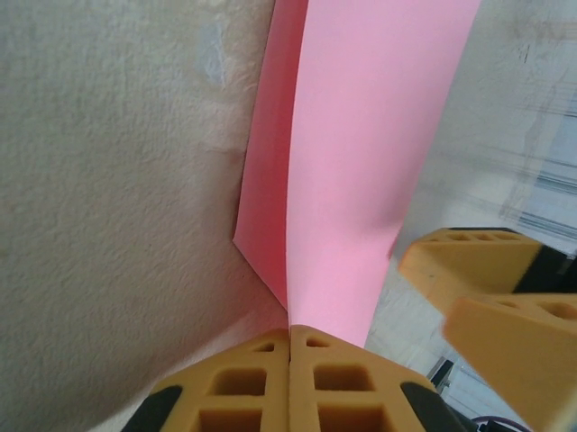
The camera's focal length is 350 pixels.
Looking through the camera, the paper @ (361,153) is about 11.8 cm away.
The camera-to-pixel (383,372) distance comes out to 6.7 cm.
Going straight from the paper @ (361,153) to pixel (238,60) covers 6.0 cm.
